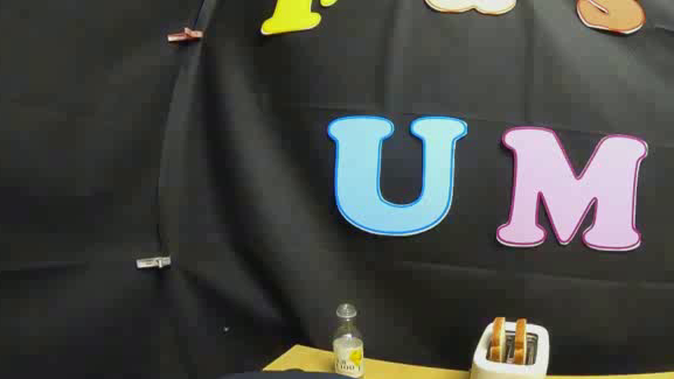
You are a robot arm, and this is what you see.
The surface at (x=432, y=318) appears at a camera distance of 80.1 centimeters.
A string stretched from the surface at (x=335, y=262) to the toaster at (x=506, y=377) would measure 51.6 centimeters.
The distance from the camera to the surface at (x=285, y=39) is 100.5 centimeters.
